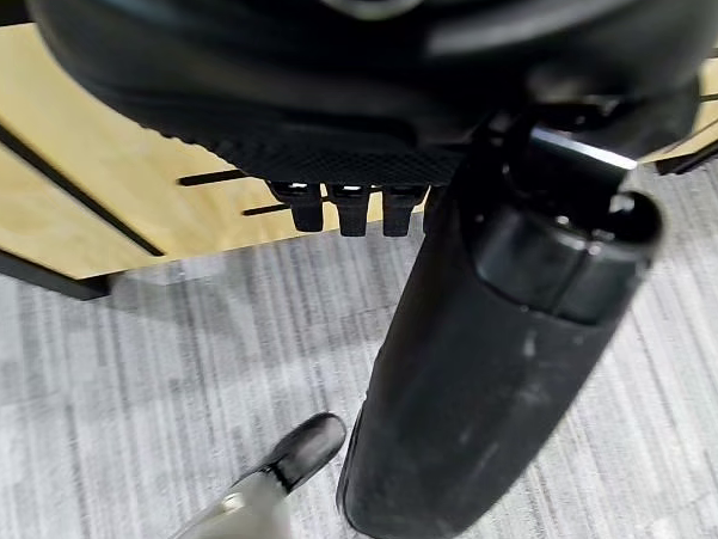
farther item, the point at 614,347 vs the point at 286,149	The point at 614,347.
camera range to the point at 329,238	27 in.
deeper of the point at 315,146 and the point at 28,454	The point at 28,454.
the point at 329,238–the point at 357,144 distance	24 in.
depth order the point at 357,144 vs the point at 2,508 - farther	The point at 2,508.
